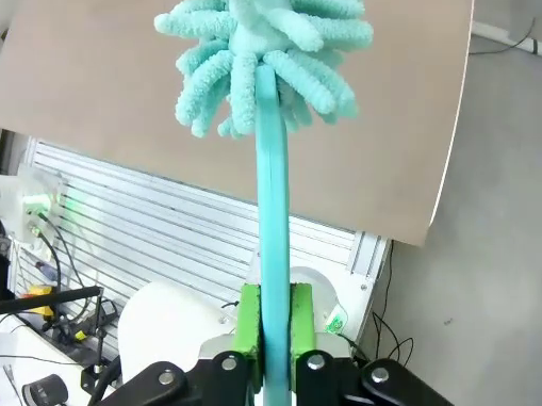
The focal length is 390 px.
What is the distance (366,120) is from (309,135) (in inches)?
3.62

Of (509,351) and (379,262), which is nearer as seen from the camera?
(379,262)

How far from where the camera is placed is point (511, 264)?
1200mm

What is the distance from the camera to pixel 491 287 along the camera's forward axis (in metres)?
1.22

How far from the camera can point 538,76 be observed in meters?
1.17

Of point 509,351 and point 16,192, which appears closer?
point 16,192

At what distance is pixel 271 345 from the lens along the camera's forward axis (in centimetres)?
12.1

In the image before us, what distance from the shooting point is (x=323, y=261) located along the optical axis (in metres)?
0.71

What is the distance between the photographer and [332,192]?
574 millimetres

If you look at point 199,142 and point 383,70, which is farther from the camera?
point 199,142

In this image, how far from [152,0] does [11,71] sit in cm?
52.1

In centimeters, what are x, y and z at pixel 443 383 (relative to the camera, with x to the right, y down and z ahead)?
(66.1, 68.7, 125.8)

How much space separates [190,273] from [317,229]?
297 millimetres

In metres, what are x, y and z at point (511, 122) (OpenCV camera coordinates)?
(0.893, -0.303, 1.214)

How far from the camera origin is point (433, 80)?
20.69 inches

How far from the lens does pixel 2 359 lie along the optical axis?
855 millimetres

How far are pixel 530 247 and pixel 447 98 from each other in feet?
3.29

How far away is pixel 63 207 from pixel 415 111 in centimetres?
90.2

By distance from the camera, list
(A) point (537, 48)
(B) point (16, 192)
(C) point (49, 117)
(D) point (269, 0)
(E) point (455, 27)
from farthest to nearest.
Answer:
(A) point (537, 48)
(B) point (16, 192)
(C) point (49, 117)
(E) point (455, 27)
(D) point (269, 0)

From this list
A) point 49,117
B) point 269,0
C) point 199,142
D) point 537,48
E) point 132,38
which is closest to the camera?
point 269,0

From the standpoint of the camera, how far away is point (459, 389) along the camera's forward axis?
123.4 centimetres

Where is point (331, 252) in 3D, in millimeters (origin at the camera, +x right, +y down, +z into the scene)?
(113, 91, 708)
